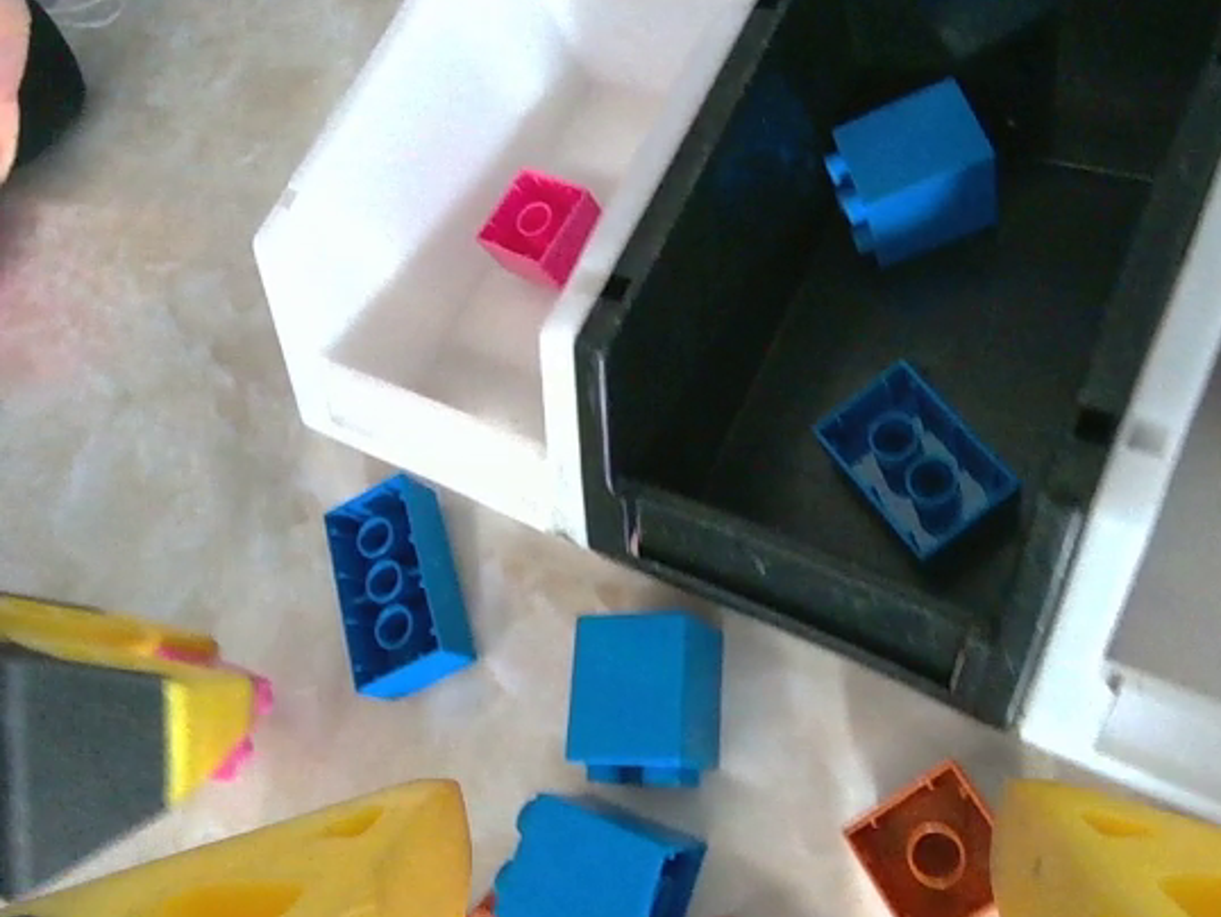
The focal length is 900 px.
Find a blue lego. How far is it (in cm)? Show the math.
Location: (911, 171)
Endpoints: (839, 204), (991, 144)
Span in the image = sqrt((991 - 839)^2 + (204 - 144)^2) = 163 px
True span ≈ 4.5 cm
Distance = focal length * true span / span in the image = 900 * 4.5 / 163 = 24.8 cm
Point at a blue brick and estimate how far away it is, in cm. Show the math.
Location: (400, 598)
Endpoints: (373, 488), (420, 689)
Span in the image = sqrt((420 - 373)^2 + (689 - 488)^2) = 206 px
True span ≈ 6.8 cm
Distance = focal length * true span / span in the image = 900 * 6.8 / 206 = 29.7 cm
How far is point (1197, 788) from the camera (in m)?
0.181
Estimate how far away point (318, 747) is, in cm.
29.0
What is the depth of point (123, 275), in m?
0.406
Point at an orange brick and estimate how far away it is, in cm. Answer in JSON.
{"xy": [920, 843], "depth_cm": 20.8}
